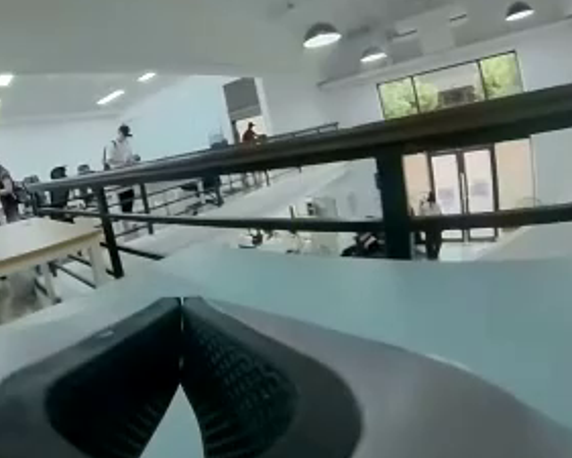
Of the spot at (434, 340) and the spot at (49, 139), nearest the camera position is the spot at (434, 340).
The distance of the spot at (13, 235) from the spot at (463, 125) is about 200.5 centimeters.
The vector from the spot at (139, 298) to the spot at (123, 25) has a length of 370.6 centimeters.
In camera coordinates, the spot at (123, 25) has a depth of 277.3 centimeters.
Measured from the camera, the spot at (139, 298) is 63.4 centimeters away.
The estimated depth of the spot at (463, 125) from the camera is 59.1 centimeters.
